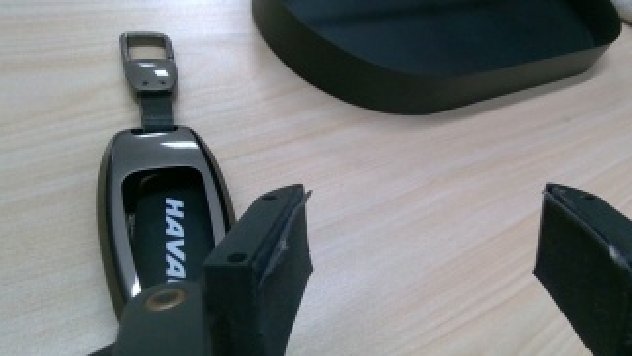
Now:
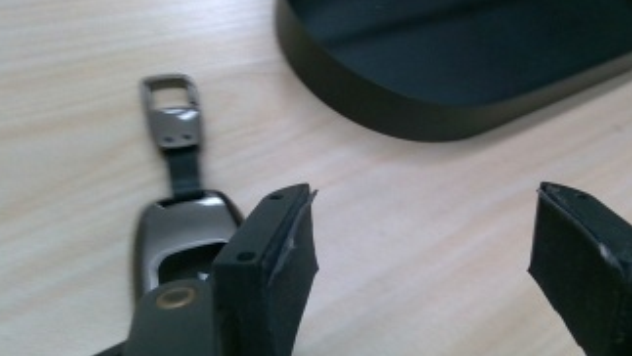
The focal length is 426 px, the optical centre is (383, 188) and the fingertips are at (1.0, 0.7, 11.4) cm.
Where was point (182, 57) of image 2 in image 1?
[162, 22]
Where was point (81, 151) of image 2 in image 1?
[57, 89]
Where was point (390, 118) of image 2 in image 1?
[359, 88]
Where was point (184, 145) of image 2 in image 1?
[159, 89]
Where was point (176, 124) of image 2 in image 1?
[152, 75]
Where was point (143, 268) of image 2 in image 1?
[111, 183]
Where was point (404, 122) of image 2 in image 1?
[371, 92]
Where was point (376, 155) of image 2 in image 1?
[341, 120]
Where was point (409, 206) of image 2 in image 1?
[369, 165]
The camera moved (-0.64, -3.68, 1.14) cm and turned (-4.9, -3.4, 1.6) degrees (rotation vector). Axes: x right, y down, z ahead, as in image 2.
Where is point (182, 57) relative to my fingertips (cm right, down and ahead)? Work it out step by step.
Same point in image 1: (162, 22)
Lens distortion: small
Corrected for the turn = (162, 22) rotated by (4.9, 3.4, -1.6) degrees = (181, -10)
Disparity in y = -10 - 57 = -67 px
Pixels from centre = -10 - 188 = -198 px
Depth = (focal length * move down - pixels from centre * move ahead) / disparity = (426 * (-3.68) - (-198) * 1.14) / (-67) = (-1567.68 - (-225.72)) / (-67) = -1341.96 / (-67) = 20.0 cm
Right of the camera = (x - centre x) * depth / focal length = (182 - 383) * 20.0 / 426 = -9.4 cm
Down from the camera = (y - centre y) * depth / focal length = (57 - 188) * 20.0 / 426 = -6.2 cm
Offset = (right, down, depth) - fingertips = (-9.4, -6.2, 20.0) - (1.0, 0.7, 11.4) = (-10.4, -6.9, 8.6) cm
Between the fingers? no
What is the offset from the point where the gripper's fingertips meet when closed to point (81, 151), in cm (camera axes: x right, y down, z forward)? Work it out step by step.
Same point in image 1: (57, 89)
Lens distortion: small
Corrected for the turn = (57, 89) rotated by (4.9, 3.4, -1.6) degrees = (86, 64)
Disparity in y = 64 - 151 = -87 px
Pixels from centre = 64 - 188 = -124 px
Depth = (focal length * move down - pixels from centre * move ahead) / disparity = (426 * (-3.68) - (-124) * 1.14) / (-87) = (-1567.68 - (-141.36)) / (-87) = -1426.32 / (-87) = 16.4 cm
Right of the camera: about -11.8 cm
Down from the camera: about -1.4 cm
Offset = (right, down, depth) - fingertips = (-11.8, -1.4, 16.4) - (1.0, 0.7, 11.4) = (-12.8, -2.1, 5.0) cm
Between the fingers? no
